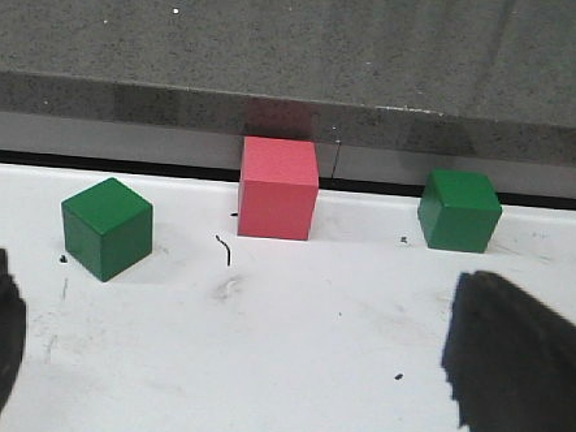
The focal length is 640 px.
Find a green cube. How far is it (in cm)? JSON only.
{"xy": [108, 220], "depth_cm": 45.4}
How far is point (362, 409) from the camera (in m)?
0.411
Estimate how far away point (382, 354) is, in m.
0.446
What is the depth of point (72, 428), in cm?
38.1
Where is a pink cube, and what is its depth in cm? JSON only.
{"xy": [278, 173], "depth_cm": 50.0}
